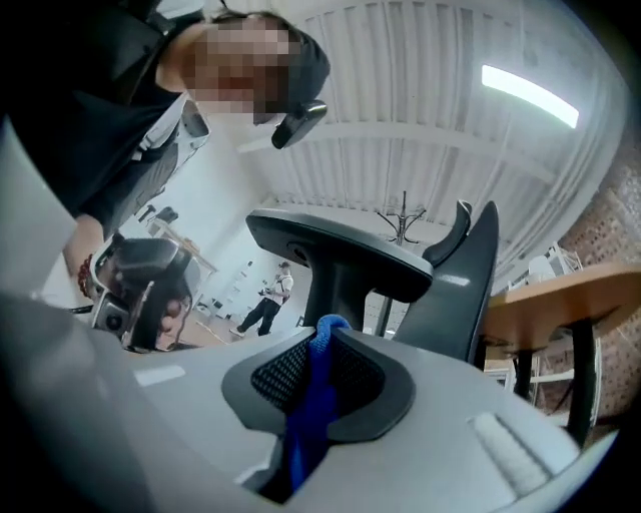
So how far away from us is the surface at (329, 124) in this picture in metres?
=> 1.79
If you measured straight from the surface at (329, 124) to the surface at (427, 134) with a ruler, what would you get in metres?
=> 1.32
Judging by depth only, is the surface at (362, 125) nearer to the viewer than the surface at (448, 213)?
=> yes
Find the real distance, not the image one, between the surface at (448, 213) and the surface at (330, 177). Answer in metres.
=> 2.14
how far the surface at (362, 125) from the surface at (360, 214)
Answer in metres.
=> 1.61
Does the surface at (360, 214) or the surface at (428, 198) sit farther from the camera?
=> surface at (360, 214)
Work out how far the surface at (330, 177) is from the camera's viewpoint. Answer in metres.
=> 2.56
